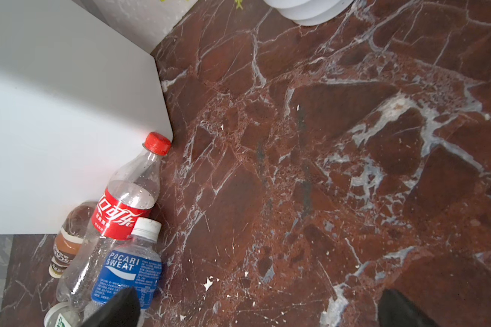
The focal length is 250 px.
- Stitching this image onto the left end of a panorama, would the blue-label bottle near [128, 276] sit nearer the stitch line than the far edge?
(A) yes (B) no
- B
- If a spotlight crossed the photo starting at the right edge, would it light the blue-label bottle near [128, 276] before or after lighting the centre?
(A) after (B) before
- A
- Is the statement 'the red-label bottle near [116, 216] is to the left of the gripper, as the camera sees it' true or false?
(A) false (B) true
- B
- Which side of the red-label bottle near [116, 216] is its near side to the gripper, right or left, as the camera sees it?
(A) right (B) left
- A
